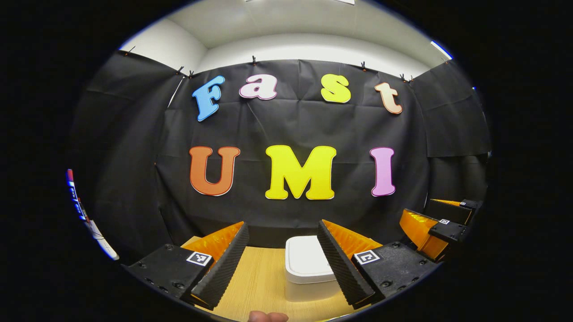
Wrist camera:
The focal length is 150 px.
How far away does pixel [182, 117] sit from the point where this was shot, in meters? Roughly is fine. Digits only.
0.64
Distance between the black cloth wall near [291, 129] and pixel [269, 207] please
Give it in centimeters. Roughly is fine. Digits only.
41
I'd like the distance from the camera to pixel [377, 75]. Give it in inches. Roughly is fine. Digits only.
25
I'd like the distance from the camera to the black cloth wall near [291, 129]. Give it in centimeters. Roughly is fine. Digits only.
64
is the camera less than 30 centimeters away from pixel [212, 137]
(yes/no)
no
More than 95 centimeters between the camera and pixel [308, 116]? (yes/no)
no
